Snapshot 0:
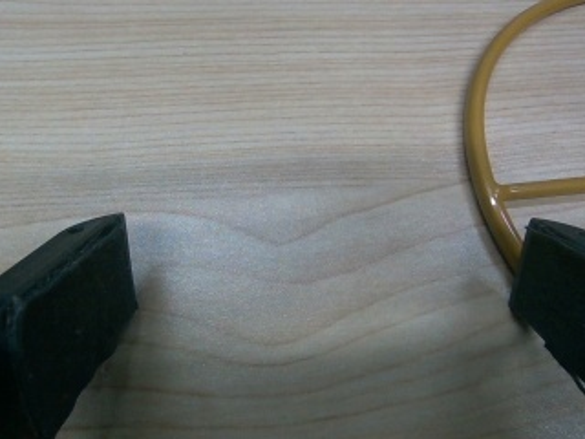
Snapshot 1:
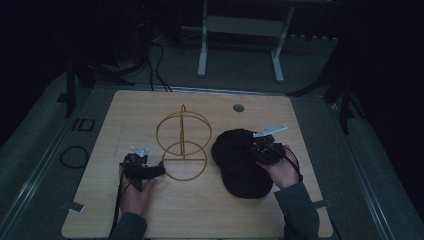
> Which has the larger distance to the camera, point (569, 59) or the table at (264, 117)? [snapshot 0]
Point (569, 59)
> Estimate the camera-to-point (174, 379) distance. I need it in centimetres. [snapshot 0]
12.1cm
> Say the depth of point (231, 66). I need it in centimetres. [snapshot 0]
15.8cm
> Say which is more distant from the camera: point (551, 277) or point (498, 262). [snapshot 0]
Point (498, 262)
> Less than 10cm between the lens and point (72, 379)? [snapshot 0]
Yep
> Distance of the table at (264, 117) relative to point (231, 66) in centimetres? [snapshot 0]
2.7cm
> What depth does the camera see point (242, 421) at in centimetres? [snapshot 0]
11.8cm
